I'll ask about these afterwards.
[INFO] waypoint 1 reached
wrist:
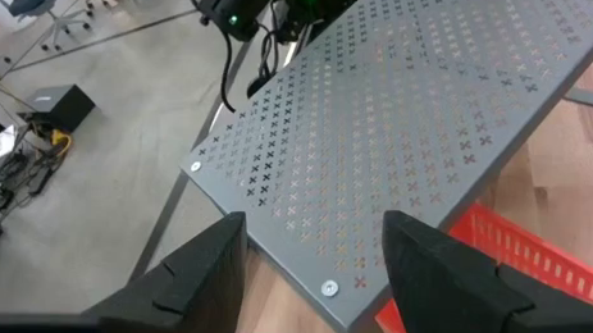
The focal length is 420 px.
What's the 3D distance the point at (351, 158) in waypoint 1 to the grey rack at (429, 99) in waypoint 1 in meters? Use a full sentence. distance from the point at (351, 158) in waypoint 1 to the grey rack at (429, 99) in waypoint 1 is roughly 0.064 m
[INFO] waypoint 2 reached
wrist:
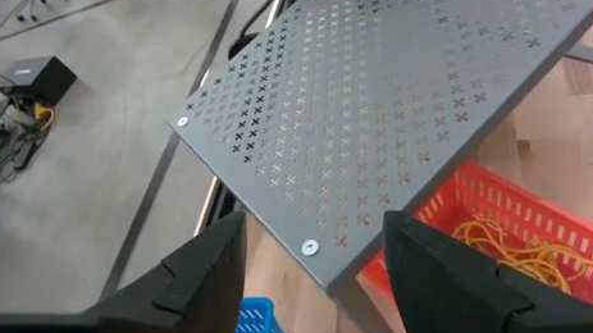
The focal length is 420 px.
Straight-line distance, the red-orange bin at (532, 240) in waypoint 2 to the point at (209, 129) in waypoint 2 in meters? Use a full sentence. Going straight from the red-orange bin at (532, 240) in waypoint 2 to the point at (209, 129) in waypoint 2 covers 0.237 m.
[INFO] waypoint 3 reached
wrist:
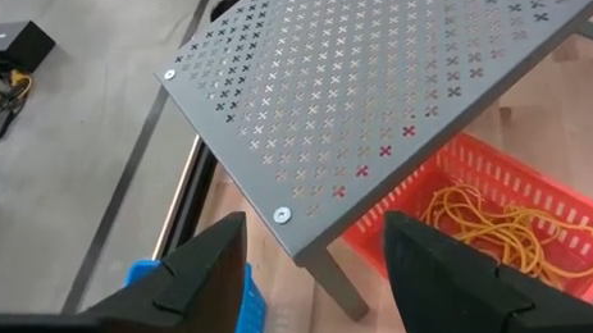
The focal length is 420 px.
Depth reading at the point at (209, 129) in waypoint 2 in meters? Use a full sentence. The point at (209, 129) in waypoint 2 appears at a camera distance of 0.300 m.
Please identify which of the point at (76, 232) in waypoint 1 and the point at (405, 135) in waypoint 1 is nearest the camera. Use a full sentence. For the point at (76, 232) in waypoint 1 versus the point at (405, 135) in waypoint 1, closer to the camera is the point at (405, 135) in waypoint 1.
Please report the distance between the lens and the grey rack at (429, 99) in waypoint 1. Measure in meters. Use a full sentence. The grey rack at (429, 99) in waypoint 1 appears at a camera distance of 0.270 m.
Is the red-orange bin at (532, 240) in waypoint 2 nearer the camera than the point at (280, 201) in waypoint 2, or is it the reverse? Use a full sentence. Between the red-orange bin at (532, 240) in waypoint 2 and the point at (280, 201) in waypoint 2, the one more in the foreground is the point at (280, 201) in waypoint 2.
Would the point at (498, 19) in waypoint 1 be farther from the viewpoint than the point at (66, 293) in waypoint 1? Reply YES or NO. NO.
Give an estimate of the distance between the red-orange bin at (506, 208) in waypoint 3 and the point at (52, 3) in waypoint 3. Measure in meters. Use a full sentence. The direct distance between the red-orange bin at (506, 208) in waypoint 3 and the point at (52, 3) in waypoint 3 works out to 3.930 m.
